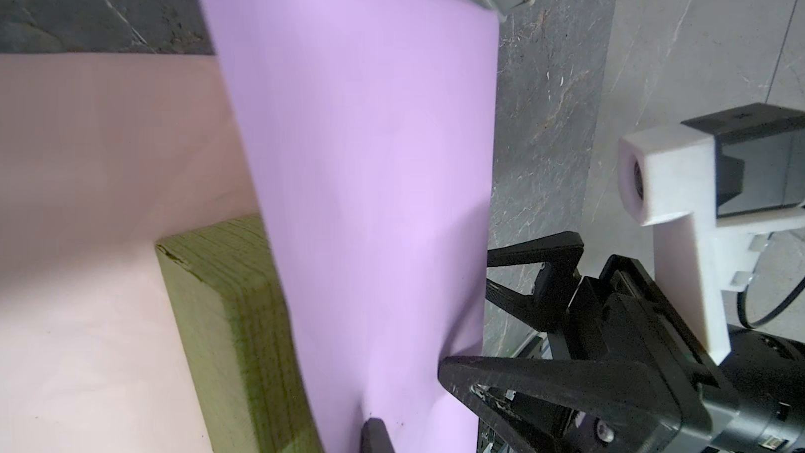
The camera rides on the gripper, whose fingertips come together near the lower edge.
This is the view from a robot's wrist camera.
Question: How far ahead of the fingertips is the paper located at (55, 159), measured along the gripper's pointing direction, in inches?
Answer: 2 in in the pointing direction.

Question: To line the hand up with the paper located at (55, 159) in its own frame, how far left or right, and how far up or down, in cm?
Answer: Move the gripper 10 cm left and 6 cm up.

